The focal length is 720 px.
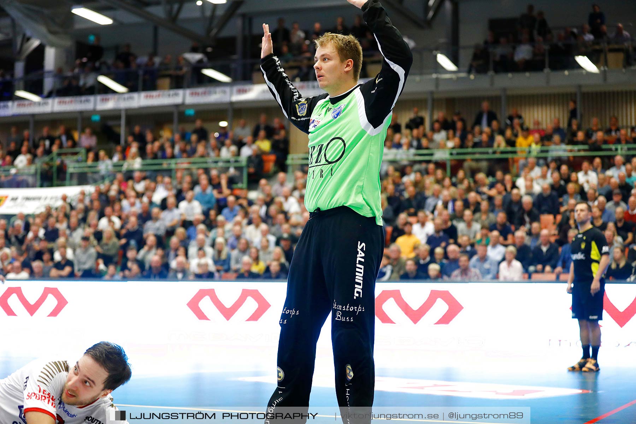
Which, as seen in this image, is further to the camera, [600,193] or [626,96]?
[626,96]

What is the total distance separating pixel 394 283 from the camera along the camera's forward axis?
35.6ft

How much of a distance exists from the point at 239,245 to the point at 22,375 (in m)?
11.2

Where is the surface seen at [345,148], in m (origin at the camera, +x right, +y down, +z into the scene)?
(0.15, -0.33, 3.79)

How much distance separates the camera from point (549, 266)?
13.0m

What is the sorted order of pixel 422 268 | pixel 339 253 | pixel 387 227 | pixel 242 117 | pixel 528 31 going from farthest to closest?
pixel 242 117 > pixel 528 31 > pixel 387 227 > pixel 422 268 > pixel 339 253

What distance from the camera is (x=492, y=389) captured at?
22.8 feet

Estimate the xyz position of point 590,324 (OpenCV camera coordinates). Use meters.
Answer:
(3.50, 1.44, 9.21)

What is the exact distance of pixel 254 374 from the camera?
26.7ft

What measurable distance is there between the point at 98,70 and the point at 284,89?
990 inches

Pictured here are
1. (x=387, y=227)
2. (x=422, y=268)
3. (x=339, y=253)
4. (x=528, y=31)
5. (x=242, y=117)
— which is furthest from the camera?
(x=242, y=117)

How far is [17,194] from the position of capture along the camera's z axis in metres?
21.5

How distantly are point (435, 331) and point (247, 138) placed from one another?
1233 centimetres

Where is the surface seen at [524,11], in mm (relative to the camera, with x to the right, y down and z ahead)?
(7168, -6984, 24969)

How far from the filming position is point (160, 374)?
8.09 meters

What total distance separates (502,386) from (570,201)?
798 cm

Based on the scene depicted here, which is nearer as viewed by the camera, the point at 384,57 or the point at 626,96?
the point at 384,57

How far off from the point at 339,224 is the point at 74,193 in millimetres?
18454

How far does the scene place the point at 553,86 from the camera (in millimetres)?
22156

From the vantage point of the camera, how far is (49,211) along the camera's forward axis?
19.4 m

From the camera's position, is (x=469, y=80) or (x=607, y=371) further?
(x=469, y=80)

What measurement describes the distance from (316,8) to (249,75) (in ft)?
13.8

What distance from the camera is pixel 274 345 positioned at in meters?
11.1
